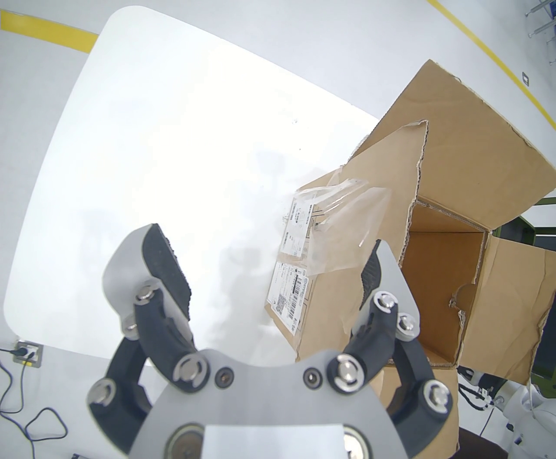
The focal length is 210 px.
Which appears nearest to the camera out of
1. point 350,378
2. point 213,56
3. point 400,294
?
point 350,378

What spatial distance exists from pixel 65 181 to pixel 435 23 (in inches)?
95.26

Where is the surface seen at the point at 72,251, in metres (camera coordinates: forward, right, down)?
(0.309, -0.311, 0.032)

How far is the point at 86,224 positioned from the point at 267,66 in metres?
0.424

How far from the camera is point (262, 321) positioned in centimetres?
39.3

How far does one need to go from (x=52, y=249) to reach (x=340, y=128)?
0.561 meters

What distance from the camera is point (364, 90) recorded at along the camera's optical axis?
46.56 inches

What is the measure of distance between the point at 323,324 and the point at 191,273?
0.821 ft

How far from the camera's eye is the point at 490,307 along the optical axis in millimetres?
327

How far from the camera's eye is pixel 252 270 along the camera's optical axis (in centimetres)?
38.6

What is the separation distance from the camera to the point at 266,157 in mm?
388

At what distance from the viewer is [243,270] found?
38.2 centimetres

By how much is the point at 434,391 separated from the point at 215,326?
36.4 centimetres

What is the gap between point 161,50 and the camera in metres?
0.336

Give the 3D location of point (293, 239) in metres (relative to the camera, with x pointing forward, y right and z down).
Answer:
(0.328, 0.037, 0.013)

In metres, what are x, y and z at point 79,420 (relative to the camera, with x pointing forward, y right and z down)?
(0.311, -0.328, 0.325)

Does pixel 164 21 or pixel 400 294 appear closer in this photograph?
pixel 400 294

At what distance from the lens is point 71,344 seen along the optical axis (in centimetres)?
31.0

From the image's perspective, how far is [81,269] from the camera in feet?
1.028

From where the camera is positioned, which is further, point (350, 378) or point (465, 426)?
point (465, 426)

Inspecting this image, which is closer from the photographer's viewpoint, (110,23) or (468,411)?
(110,23)

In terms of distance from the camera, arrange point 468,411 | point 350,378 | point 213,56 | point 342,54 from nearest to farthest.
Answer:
point 350,378, point 213,56, point 342,54, point 468,411

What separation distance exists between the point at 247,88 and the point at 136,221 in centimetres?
30.8
